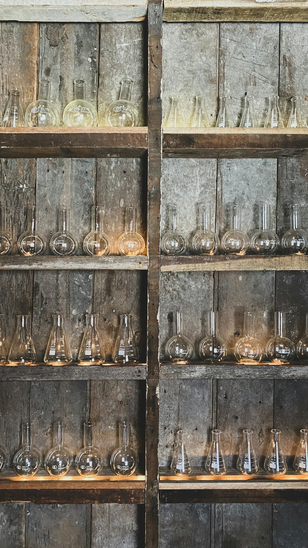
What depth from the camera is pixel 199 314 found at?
70.4 inches

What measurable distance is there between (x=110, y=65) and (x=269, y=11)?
27.5 inches

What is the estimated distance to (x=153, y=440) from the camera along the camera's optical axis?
1548mm

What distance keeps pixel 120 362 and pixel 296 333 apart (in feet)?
2.58

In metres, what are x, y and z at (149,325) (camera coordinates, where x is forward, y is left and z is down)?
(1.56, 0.02, 0.20)

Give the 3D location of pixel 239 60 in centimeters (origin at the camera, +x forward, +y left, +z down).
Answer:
(181, -38, -94)

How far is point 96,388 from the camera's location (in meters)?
1.77

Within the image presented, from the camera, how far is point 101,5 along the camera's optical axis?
64.1 inches

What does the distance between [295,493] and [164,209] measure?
1257 millimetres

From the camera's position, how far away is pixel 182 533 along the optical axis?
5.78 feet

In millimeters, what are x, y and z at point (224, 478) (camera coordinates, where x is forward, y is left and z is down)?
(1599, -277, 803)

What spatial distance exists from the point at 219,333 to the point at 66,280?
0.71m

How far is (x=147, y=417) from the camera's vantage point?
155 centimetres

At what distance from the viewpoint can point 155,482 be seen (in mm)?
1543

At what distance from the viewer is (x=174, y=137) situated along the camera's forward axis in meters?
1.57

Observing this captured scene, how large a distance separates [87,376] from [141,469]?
48 centimetres

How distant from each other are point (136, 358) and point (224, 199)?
2.58 feet

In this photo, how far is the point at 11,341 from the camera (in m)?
1.76
